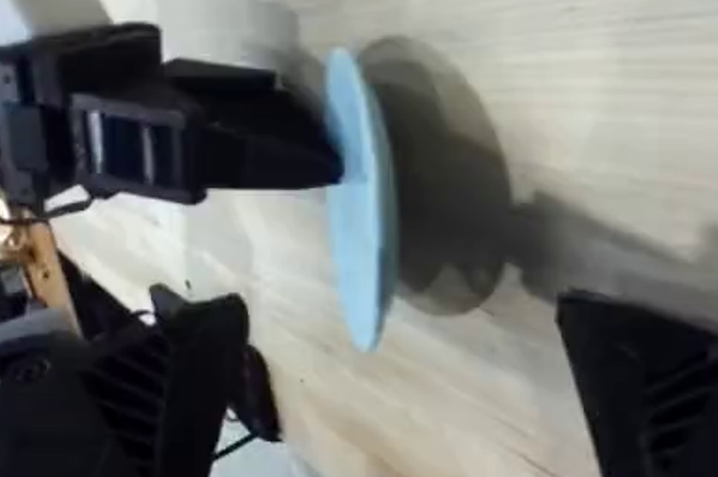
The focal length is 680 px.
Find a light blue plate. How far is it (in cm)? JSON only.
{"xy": [372, 239], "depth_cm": 21.8}
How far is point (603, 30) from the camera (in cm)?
18.6
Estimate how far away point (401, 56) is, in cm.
25.4
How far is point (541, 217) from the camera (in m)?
0.225
